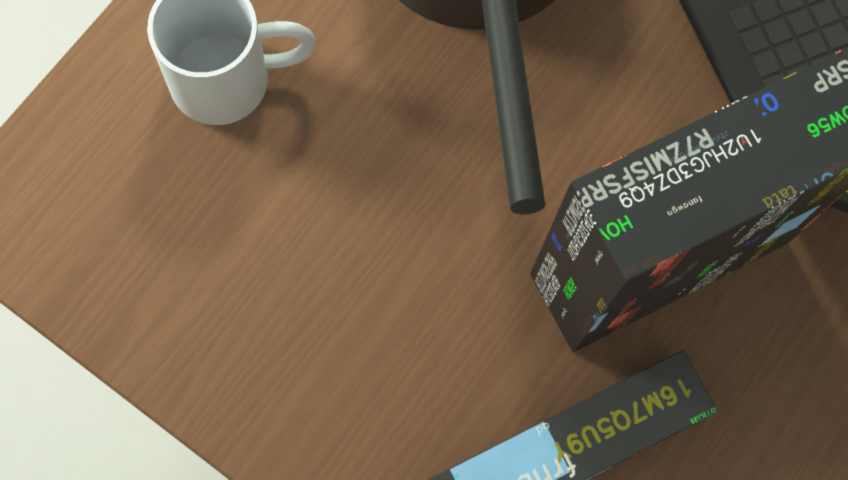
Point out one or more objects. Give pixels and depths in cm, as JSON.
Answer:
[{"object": "mug", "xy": [214, 47], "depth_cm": 98.4}]

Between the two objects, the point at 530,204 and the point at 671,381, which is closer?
the point at 530,204

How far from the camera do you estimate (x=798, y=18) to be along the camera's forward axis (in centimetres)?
99.4

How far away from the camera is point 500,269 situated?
3.125 feet

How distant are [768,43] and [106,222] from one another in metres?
0.48

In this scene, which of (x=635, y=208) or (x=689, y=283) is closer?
(x=635, y=208)

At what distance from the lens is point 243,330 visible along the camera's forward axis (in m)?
0.94

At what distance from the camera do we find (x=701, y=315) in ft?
3.11

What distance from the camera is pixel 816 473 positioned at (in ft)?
3.03

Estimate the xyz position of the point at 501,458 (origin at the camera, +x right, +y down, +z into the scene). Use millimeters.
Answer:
(50, 140, 883)

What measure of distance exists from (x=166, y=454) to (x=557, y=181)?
824 millimetres

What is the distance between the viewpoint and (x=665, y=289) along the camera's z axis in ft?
2.81

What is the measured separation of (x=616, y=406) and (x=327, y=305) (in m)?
0.21

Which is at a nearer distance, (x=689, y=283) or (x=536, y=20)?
(x=689, y=283)

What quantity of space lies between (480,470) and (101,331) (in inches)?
10.75

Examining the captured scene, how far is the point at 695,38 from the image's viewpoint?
3.286ft

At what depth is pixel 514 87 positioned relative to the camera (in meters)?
0.87

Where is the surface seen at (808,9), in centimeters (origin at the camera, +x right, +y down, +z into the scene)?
(27.8, -16.7, 99.7)
